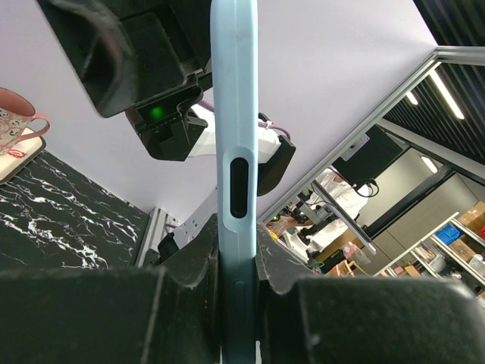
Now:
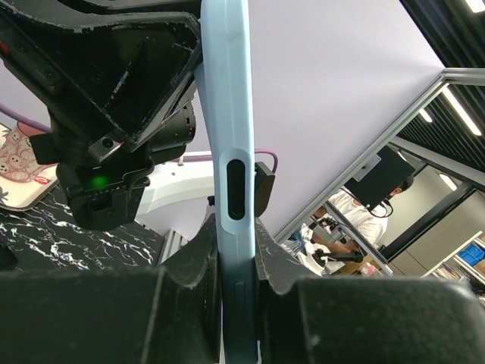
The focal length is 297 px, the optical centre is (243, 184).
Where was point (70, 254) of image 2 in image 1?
[49, 231]
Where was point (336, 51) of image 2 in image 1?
[330, 24]
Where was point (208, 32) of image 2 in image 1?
moved
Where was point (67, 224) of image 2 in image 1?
[45, 200]
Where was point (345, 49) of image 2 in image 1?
[339, 22]
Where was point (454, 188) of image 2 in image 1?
[434, 170]
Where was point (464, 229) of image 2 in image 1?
[443, 210]
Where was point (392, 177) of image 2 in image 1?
[379, 157]
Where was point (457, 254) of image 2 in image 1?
[434, 234]
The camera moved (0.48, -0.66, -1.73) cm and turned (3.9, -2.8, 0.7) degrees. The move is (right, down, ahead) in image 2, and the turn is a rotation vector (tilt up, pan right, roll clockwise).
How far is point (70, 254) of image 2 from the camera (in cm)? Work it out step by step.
Same point in image 1: (49, 231)
Lens distortion: small
With the camera's turn undone = (49, 231) rotated by (-3.9, 2.8, -0.7) degrees = (67, 252)
Shift in x = 67 − 70 = -3 px, too small to triangulate
Depth ≈ 62.1 cm
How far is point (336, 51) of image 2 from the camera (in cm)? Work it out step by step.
Same point in image 1: (330, 24)
Lens distortion: small
With the camera's turn undone = (330, 24) rotated by (-3.9, 2.8, -0.7) degrees = (341, 46)
Shift in x = 341 − 336 = 5 px, too small to triangulate
Depth ≈ 80.5 cm
